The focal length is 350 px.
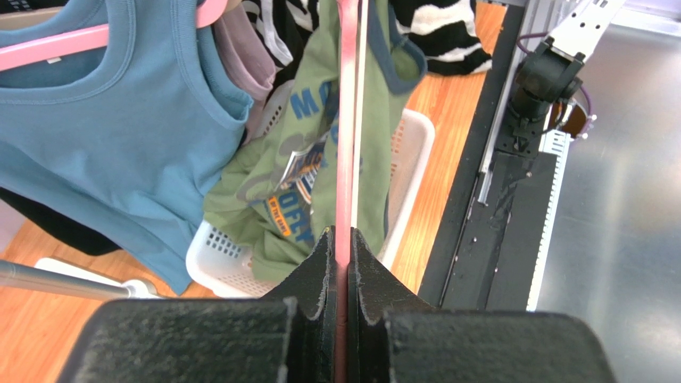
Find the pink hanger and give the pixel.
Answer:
[345, 119]

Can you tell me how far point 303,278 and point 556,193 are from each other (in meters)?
0.596

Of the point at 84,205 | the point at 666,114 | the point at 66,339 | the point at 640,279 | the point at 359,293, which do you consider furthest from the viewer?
the point at 666,114

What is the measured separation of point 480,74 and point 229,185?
20.24 inches

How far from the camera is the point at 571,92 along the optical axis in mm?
502

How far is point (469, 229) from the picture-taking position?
0.560 m

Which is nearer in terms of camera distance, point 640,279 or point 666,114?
point 640,279

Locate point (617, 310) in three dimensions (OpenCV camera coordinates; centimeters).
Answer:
(39.6, 16.8, 49.6)

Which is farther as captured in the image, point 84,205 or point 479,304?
point 479,304

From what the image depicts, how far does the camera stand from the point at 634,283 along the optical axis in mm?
507

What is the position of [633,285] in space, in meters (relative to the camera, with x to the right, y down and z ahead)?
(0.428, 0.134, 0.506)

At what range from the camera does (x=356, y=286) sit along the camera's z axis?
8.7cm

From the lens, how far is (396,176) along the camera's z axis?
591mm

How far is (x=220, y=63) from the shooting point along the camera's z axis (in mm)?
351

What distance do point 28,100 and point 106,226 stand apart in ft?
0.688

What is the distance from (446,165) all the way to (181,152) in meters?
0.421

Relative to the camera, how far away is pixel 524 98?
570 millimetres

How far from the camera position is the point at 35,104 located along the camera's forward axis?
327 mm
